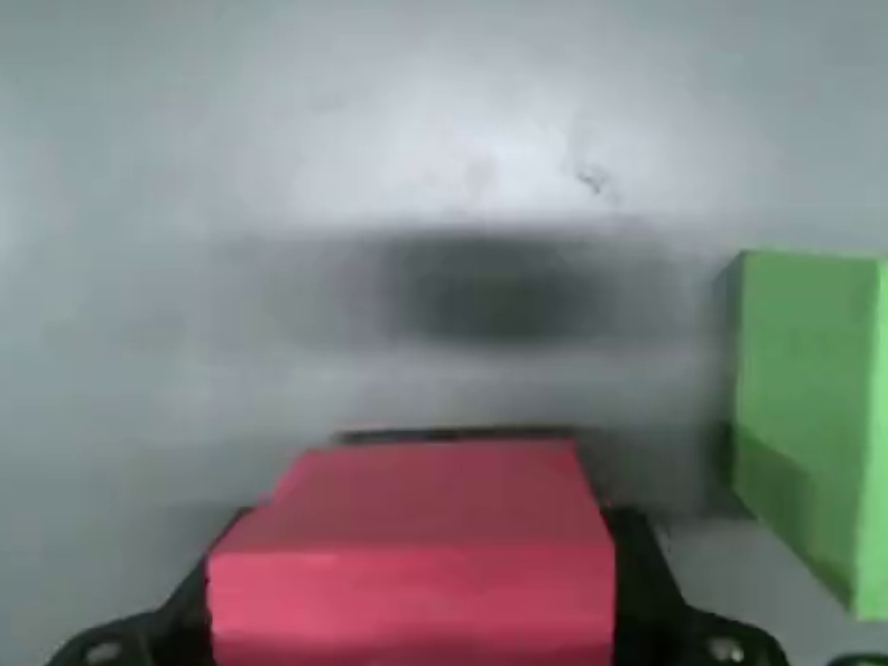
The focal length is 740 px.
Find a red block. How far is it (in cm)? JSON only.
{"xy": [424, 589], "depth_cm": 10.4}
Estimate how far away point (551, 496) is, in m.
0.126
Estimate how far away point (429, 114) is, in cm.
17.8
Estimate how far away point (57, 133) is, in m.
0.180
